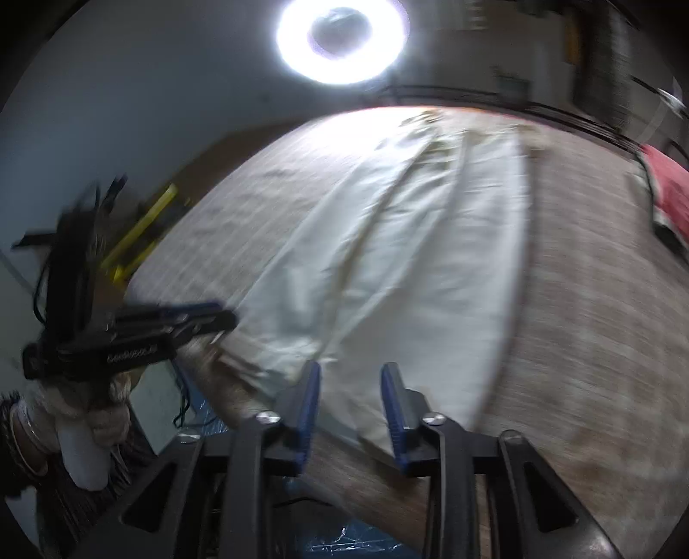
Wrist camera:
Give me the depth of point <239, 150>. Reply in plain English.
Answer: Somewhere near 165.4 centimeters.
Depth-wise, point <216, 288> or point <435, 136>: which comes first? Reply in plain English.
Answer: Point <216, 288> is nearer the lens.
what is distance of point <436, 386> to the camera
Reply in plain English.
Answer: Around 13.8 centimeters.
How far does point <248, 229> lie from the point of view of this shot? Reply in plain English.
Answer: The camera is 29.5 centimeters from point <248, 229>.
